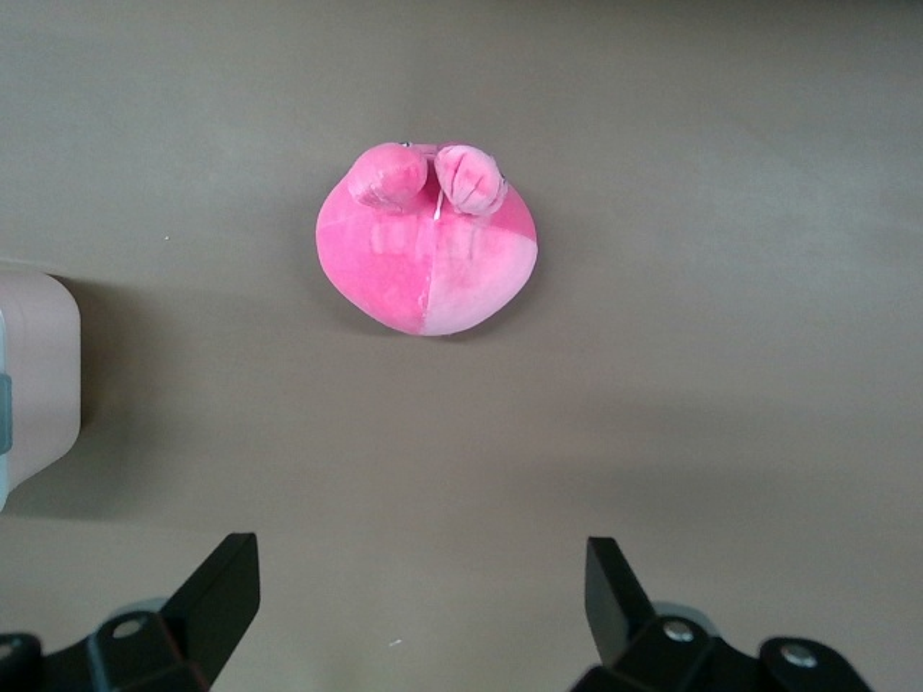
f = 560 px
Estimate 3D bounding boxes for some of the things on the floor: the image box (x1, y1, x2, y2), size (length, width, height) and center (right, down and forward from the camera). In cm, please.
- pink plush toy: [316, 143, 538, 336], [16.9, 14.2, 18.9], [-2.6, -8.0, 46.1] cm

